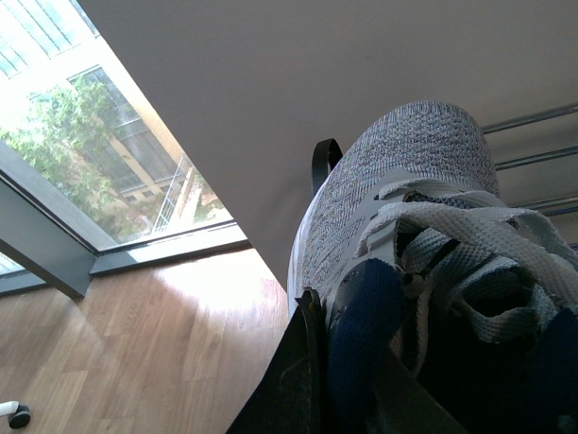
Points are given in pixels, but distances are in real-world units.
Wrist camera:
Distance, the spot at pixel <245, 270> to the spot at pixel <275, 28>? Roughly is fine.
44 inches
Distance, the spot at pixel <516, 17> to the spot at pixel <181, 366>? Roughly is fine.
48 inches
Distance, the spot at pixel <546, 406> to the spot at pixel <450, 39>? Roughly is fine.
15 inches
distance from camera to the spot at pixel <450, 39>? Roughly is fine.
14 inches
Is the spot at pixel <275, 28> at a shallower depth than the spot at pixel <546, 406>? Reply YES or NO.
NO
